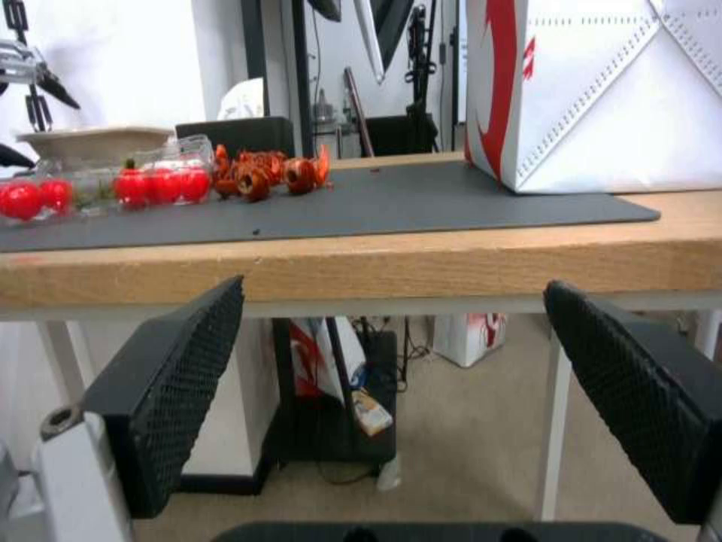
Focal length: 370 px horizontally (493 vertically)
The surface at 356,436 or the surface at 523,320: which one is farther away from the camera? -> The surface at 523,320 is the farther one.
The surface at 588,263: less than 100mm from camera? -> nope
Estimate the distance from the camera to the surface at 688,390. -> The surface at 688,390 sits about 71mm away.
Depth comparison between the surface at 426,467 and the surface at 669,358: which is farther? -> Probably the surface at 426,467.
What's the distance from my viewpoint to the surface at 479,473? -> About 1121mm.
